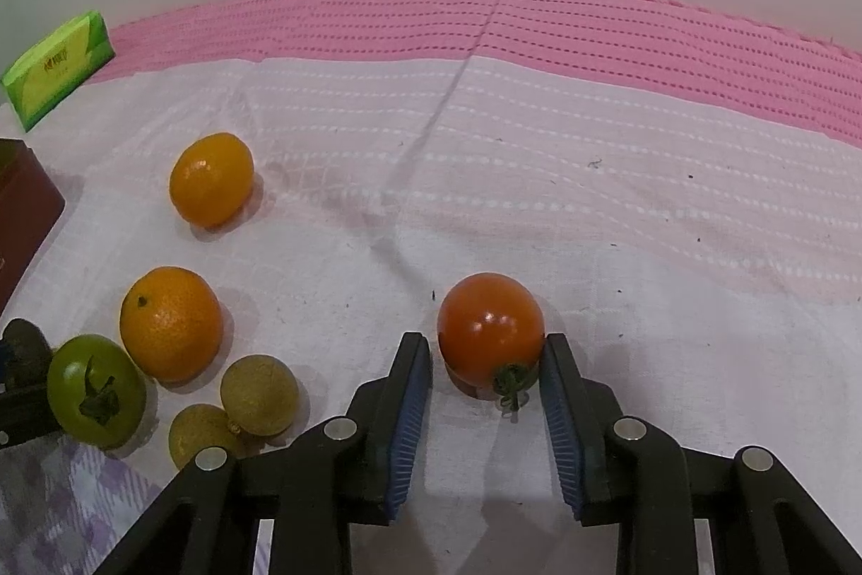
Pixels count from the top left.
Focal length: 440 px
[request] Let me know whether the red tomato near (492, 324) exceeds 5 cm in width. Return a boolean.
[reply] false
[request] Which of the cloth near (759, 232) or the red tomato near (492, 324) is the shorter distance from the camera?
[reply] The red tomato is the nearer one.
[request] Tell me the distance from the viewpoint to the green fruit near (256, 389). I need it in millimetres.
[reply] That's 101 mm.
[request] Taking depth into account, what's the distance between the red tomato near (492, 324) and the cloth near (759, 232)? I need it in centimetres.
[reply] Best guess: 12.8 cm.
